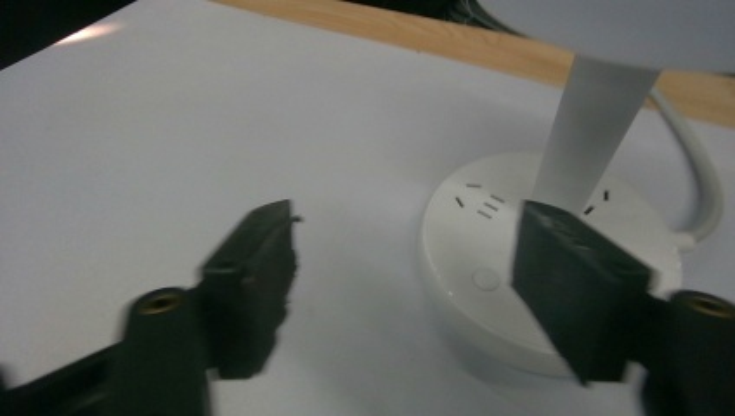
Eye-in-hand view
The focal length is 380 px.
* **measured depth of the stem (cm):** 12.5
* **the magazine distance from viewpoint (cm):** not visible
